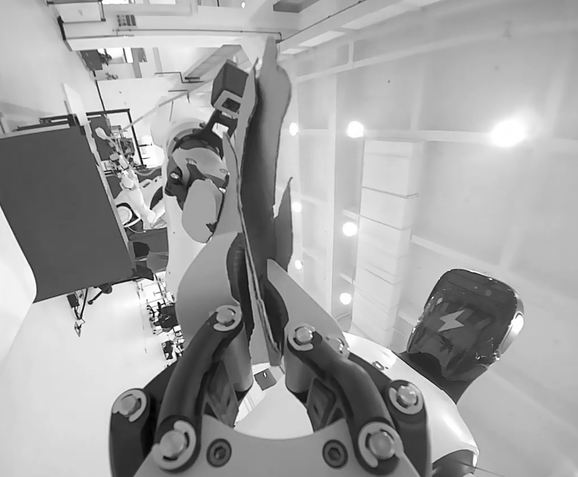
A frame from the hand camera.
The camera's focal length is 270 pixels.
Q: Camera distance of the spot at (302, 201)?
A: approximately 6.96 m
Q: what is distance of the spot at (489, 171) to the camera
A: approximately 4.03 m
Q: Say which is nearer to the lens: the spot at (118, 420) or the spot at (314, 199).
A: the spot at (118, 420)
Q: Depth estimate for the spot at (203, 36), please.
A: approximately 5.99 m
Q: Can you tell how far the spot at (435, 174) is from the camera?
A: approximately 4.73 m
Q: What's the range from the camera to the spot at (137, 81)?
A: approximately 6.28 m
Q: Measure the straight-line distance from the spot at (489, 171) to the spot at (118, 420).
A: approximately 5.05 m
